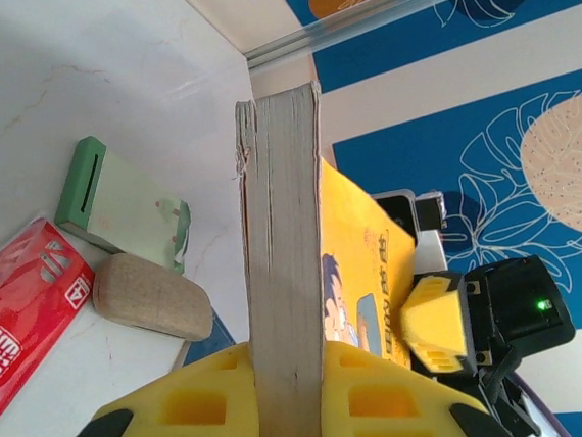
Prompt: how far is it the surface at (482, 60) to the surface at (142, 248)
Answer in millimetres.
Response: My estimate is 687 mm.

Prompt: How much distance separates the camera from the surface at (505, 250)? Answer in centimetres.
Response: Depth: 69.8 cm.

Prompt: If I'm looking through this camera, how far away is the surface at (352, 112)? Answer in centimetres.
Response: Roughly 81.5 cm from the viewpoint.

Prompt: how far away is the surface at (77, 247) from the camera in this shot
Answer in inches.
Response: About 13.4 in.

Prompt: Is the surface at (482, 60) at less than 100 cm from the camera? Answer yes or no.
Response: Yes

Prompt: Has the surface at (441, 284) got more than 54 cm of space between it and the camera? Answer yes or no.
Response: No

